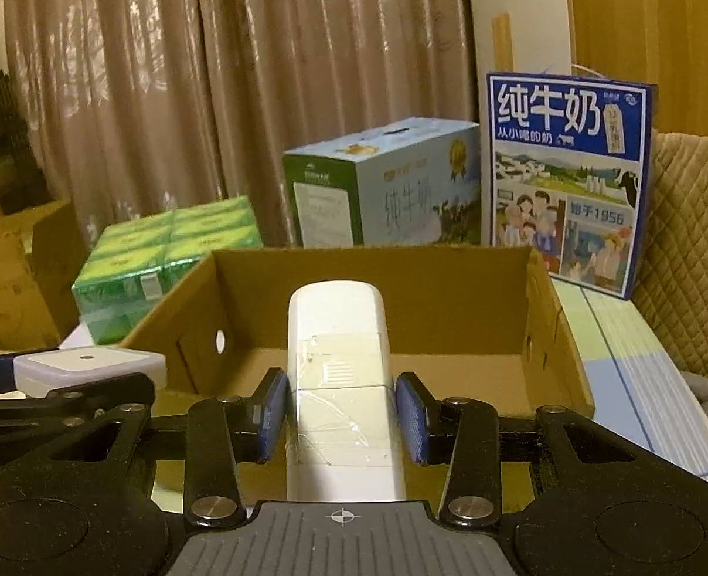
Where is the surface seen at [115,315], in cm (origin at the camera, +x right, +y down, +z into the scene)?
(-31.2, 3.8, 51.4)

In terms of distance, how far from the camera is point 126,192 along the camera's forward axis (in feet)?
5.059

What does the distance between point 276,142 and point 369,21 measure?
1.668 ft

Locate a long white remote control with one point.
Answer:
(340, 369)

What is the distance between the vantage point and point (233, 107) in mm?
1313

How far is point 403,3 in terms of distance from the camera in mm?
1160

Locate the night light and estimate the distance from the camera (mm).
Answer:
[88,366], 157 mm

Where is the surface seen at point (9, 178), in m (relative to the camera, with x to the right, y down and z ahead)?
(-1.462, -0.458, 1.395)

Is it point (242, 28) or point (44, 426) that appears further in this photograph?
point (242, 28)

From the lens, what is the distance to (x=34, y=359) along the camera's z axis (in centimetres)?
15.7

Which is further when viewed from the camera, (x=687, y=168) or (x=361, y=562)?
(x=687, y=168)

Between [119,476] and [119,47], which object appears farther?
[119,47]

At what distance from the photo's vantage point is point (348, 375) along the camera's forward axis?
5.55 inches

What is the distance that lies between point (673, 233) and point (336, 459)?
2.205 ft

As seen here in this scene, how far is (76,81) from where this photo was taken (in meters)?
1.327

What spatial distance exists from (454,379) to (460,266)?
0.377 ft

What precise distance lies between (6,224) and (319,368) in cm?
144.0

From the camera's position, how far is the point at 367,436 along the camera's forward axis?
0.127 meters

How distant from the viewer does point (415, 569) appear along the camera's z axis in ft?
0.154
